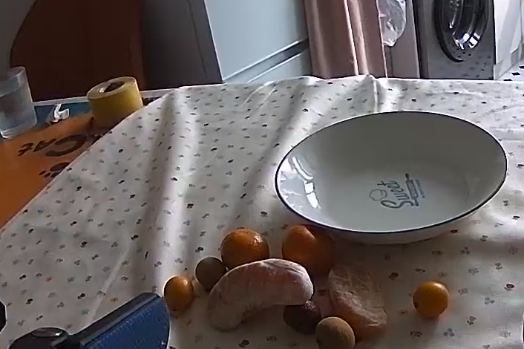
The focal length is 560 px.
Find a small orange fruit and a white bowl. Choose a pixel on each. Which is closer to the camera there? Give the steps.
Small orange fruit: at (243, 247), depth ≈ 43.2 cm
White bowl: at (384, 177), depth ≈ 54.2 cm
Comparison: 43.2 < 54.2
Answer: small orange fruit
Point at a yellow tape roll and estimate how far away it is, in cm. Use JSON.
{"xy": [115, 100], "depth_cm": 76.2}
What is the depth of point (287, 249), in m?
0.43
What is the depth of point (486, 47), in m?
2.37
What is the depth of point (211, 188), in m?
0.58
